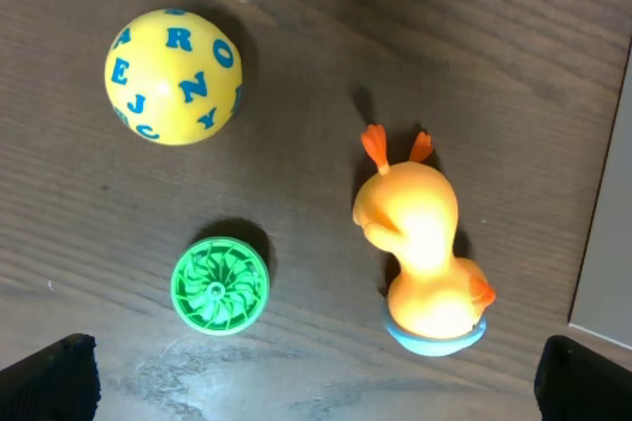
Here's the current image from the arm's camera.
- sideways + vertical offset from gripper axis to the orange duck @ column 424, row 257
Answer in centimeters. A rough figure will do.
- Aligning the claw with the orange duck @ column 424, row 257 in the end effector's frame takes 6 cm to the right and 6 cm down.
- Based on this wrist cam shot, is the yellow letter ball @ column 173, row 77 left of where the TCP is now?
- Yep.
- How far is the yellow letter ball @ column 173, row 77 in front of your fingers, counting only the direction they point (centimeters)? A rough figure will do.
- 13 cm ahead.
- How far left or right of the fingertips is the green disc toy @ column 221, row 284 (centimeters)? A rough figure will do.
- 5 cm to the left or so.
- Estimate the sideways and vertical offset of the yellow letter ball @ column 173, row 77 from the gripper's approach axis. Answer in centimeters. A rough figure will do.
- Go 6 cm to the left and 3 cm up.
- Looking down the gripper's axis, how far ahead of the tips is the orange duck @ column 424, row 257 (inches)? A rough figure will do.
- Roughly 5 in ahead of the tips.
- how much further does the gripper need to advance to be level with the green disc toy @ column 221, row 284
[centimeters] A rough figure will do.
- Still 12 cm.
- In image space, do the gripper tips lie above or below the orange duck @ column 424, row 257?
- In the frame, the gripper tips are below the orange duck @ column 424, row 257.
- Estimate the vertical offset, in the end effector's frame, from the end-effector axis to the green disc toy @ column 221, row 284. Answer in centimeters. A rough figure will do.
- For the arm to point straight at the green disc toy @ column 221, row 284, its up/down shift in the gripper's own frame is 7 cm down.
